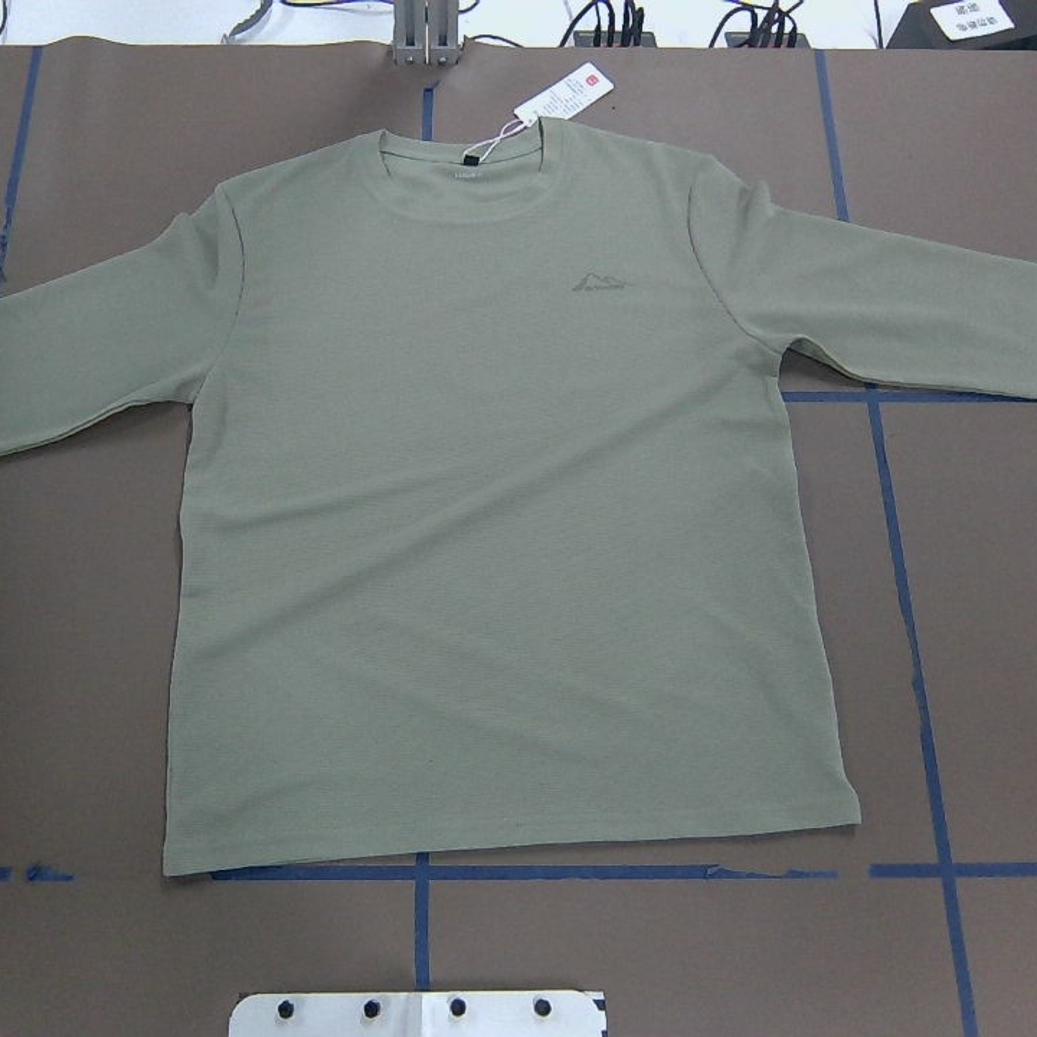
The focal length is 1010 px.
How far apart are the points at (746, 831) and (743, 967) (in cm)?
9.5
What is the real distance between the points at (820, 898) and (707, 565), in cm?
26.9
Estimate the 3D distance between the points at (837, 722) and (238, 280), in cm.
64.7
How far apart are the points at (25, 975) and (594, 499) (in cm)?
57.0
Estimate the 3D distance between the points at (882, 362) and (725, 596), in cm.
27.6
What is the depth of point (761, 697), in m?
0.803
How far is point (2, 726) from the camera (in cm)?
79.3
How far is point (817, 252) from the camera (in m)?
0.960
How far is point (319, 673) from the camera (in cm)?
81.3
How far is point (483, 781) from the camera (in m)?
0.782
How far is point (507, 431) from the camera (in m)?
0.889
